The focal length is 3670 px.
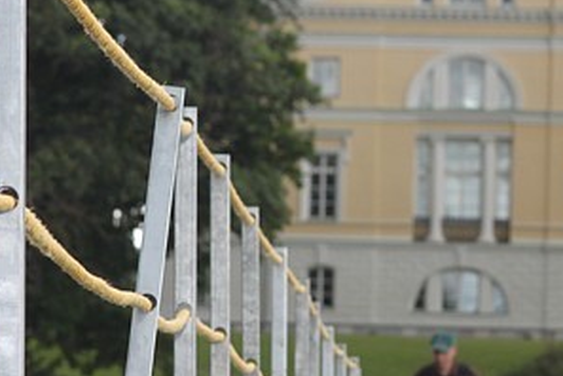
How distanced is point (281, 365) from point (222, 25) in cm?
2943

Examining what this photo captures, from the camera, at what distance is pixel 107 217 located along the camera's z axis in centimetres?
3867

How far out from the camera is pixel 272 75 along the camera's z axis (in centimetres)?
4164

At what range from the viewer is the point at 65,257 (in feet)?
18.2

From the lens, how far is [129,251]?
3867 centimetres

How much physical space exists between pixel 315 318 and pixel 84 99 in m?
26.0

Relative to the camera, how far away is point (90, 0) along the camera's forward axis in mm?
40457

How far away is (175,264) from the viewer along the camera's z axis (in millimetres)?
8184

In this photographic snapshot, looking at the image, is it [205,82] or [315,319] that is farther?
[205,82]

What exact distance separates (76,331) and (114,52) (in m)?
36.4

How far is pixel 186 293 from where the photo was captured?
7752 mm

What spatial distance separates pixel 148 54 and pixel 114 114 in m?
0.79

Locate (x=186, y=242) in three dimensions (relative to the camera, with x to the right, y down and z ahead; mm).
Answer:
(-204, 116, 7914)

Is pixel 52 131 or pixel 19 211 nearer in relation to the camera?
pixel 19 211

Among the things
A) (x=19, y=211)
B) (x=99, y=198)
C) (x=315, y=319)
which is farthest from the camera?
(x=99, y=198)

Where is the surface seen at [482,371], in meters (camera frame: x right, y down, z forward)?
(4.24, 3.86, 77.38)

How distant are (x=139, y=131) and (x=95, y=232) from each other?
199 cm

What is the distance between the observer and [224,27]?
40.7 meters

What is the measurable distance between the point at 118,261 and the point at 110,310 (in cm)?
344

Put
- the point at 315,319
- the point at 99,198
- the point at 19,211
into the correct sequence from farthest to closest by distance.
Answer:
the point at 99,198 > the point at 315,319 > the point at 19,211

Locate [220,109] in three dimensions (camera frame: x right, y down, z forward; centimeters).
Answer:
(-67, -87, 4078)

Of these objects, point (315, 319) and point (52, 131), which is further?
point (52, 131)

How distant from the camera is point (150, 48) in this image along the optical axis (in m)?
39.5
